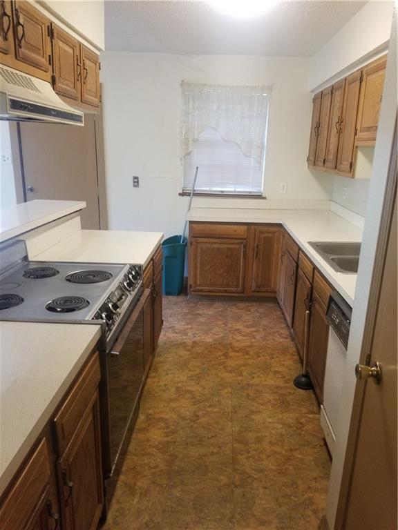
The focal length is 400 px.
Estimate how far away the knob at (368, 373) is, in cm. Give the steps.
Edges: (355, 373), (382, 373)
Physical span: about 7.6 cm
Span in the image = 382 - 355 = 27 px
Depth = focal length * physical span / span in the image = 400 * 7.6 / 27 = 112.6 cm
